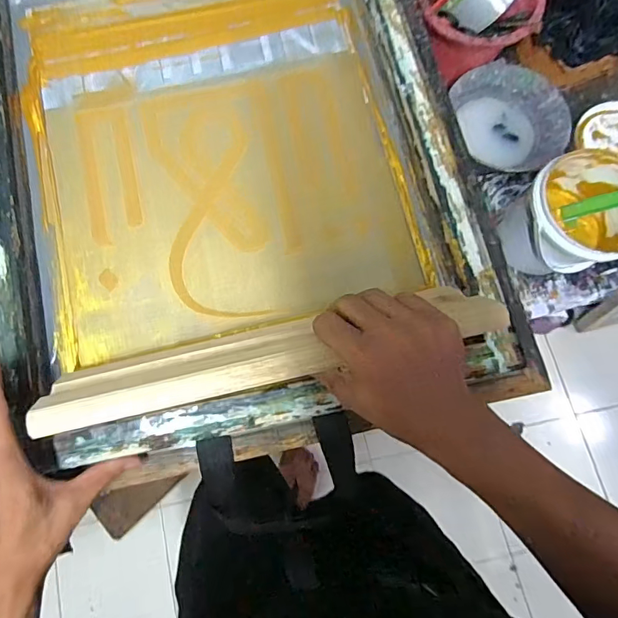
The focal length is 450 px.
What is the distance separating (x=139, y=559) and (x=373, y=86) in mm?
1249

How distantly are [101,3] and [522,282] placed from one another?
632 millimetres

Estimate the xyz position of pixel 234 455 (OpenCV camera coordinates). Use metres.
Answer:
(-0.073, 0.135, 0.425)

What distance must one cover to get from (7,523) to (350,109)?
497 millimetres

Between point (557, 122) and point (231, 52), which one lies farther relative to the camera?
point (557, 122)

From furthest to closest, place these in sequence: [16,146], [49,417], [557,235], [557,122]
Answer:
[557,122]
[557,235]
[16,146]
[49,417]

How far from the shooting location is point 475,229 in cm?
44.8

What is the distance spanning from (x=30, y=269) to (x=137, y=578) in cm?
109.7

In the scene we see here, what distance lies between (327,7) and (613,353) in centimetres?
149.6

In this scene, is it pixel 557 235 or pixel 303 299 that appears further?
pixel 557 235

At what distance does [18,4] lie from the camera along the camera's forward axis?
44.9 centimetres

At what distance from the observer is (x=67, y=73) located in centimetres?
44.8

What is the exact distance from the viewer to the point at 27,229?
16.36 inches

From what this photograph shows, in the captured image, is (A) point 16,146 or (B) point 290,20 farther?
(B) point 290,20

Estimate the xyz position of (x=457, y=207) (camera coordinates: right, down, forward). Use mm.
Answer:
(135, -97, 446)

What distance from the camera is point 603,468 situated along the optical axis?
168.6 centimetres

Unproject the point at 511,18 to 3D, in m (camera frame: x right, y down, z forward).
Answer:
(0.245, -0.363, 0.582)

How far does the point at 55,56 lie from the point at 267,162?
0.270 m

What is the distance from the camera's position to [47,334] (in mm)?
411

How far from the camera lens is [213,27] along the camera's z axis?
0.482m

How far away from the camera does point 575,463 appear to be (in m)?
1.380

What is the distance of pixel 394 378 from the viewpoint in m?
0.317

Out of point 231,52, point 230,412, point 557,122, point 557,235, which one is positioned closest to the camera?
point 230,412
